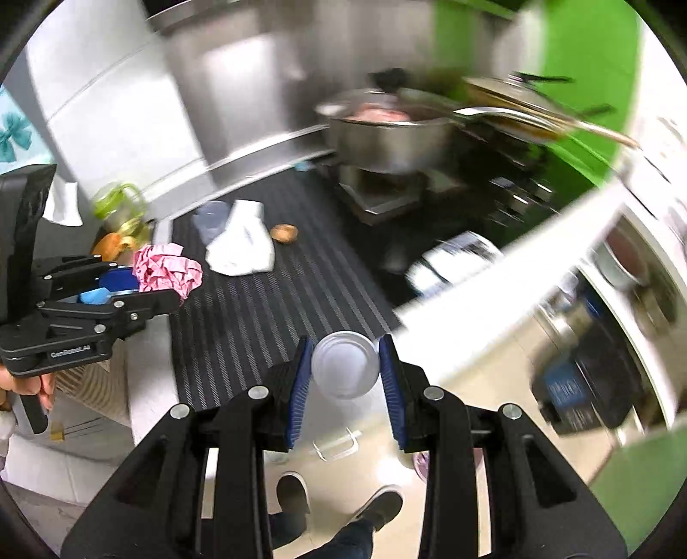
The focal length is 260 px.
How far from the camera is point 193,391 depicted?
0.280 metres

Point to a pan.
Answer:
(510, 107)

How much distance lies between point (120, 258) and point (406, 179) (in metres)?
0.575

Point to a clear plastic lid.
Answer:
(211, 224)

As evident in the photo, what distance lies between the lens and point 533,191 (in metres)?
0.427

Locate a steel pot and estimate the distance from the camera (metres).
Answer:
(386,137), 0.318 metres

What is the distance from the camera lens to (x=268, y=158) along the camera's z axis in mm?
543

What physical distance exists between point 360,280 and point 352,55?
49.4cm

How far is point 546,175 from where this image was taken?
0.481 m

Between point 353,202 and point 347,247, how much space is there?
3.88 inches

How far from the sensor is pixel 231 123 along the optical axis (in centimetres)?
45.0

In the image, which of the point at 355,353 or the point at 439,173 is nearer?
the point at 355,353

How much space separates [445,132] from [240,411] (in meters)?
0.409

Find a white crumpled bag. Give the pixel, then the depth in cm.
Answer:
(242, 245), 37.3 cm

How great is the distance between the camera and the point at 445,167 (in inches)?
19.72

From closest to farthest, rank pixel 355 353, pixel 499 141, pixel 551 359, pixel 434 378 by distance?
pixel 355 353 < pixel 434 378 < pixel 499 141 < pixel 551 359

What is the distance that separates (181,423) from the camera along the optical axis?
61 mm

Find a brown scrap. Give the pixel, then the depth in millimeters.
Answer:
(284,233), 409 millimeters

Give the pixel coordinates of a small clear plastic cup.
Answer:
(345, 369)

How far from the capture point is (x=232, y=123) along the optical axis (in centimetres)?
45.2

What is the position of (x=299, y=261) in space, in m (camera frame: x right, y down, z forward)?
(-0.065, -0.028, 0.388)

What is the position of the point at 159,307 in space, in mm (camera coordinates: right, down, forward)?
(-128, 19, 152)
